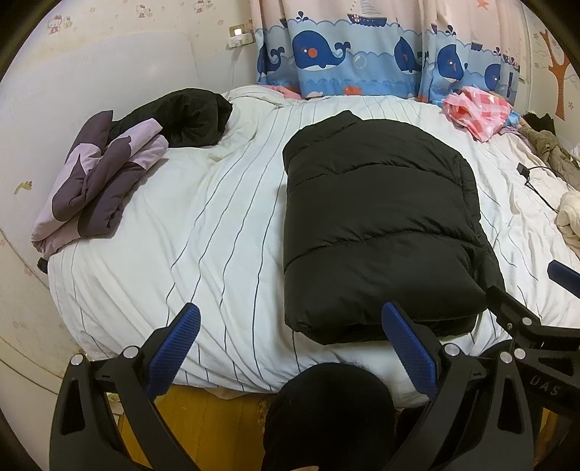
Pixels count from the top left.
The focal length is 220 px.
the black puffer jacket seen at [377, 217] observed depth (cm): 18.2
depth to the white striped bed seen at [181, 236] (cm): 39.4
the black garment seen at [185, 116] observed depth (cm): 50.6
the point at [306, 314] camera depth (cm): 16.0
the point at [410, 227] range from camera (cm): 17.0
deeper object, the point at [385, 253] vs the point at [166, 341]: point at [385, 253]
